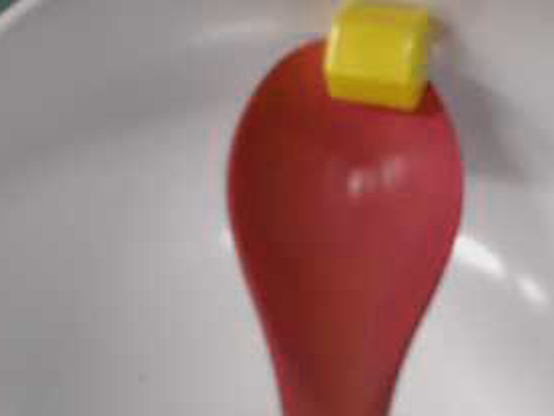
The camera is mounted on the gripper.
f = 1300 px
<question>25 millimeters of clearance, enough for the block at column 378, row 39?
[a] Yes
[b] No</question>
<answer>a</answer>
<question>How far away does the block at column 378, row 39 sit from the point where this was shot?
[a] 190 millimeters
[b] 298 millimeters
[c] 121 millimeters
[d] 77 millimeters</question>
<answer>a</answer>
